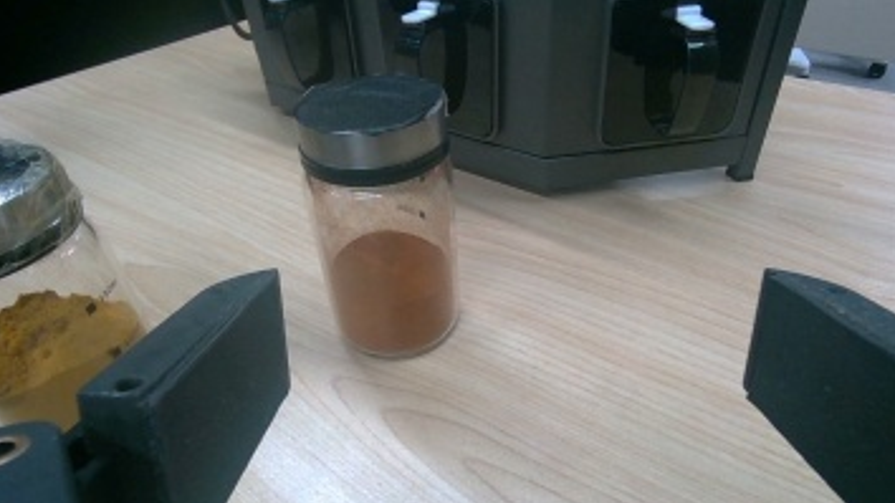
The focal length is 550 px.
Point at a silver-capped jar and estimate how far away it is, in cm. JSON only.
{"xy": [370, 117], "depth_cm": 22.0}
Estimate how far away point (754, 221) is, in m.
0.370
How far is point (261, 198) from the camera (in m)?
0.412
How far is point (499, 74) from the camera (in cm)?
35.9
